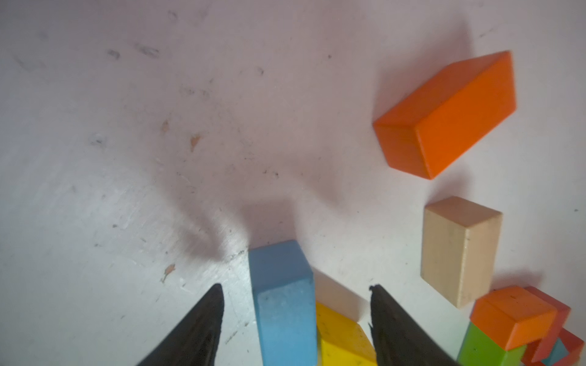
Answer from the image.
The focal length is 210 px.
axial distance tip to the large orange brick at <428, 130>: 3 centimetres
sideways move to the plain wooden block at <461, 224>: 10 centimetres to the right
end effector to the plain wooden block at <461, 224> axial: 4 centimetres
wrist-cam vertical offset from the tool axis to the large orange brick at <428, 130>: 7 centimetres up
Hand cam up/down from the gripper's centerline for the smooth yellow wooden triangle block at <346, 348>: Down
sideways alignment to the smooth yellow wooden triangle block at <346, 348>: 3 centimetres to the right
L/R offset from the jaws to the large orange brick at <428, 130>: 6 centimetres to the right
